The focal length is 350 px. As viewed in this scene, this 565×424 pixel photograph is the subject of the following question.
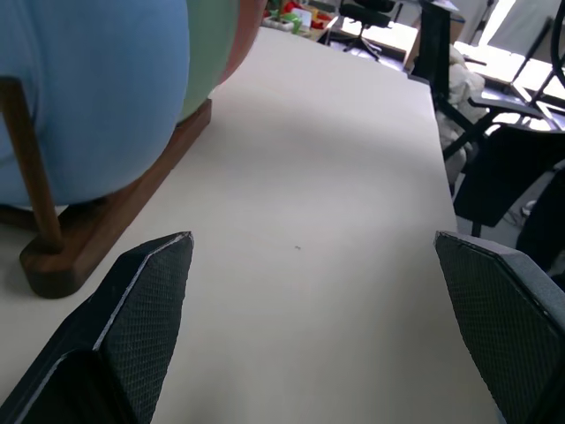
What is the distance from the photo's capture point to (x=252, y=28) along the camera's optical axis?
22.1 centimetres

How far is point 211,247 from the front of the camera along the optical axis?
0.185 m

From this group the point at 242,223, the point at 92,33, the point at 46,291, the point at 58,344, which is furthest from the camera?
the point at 242,223

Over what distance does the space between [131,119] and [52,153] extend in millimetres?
29

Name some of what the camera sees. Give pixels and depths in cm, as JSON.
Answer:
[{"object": "blue plate", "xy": [89, 98], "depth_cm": 10.9}]

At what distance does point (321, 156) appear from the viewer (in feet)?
0.943

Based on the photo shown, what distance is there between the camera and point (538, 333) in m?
0.061

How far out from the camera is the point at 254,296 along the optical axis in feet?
0.553

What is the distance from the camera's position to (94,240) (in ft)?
0.502

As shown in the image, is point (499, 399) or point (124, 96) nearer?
point (499, 399)

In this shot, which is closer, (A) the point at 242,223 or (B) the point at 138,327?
(B) the point at 138,327

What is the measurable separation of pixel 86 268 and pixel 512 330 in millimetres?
154

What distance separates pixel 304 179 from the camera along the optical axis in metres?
0.256

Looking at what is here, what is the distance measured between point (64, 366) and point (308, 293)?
0.134 m

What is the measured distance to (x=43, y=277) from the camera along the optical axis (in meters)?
0.137

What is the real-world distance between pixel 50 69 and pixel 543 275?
13.5cm

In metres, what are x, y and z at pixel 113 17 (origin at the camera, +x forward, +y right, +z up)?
(0.098, -0.048, 0.056)

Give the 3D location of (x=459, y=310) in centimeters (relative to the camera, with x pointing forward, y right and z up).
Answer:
(8.8, 4.5, -2.5)
